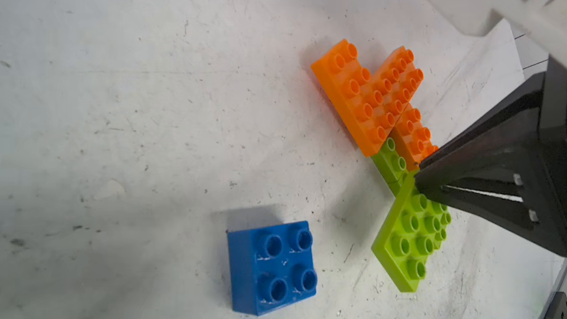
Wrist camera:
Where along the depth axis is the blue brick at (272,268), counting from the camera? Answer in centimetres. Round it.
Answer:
13 centimetres.
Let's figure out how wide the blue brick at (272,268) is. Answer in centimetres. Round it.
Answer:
4 centimetres.
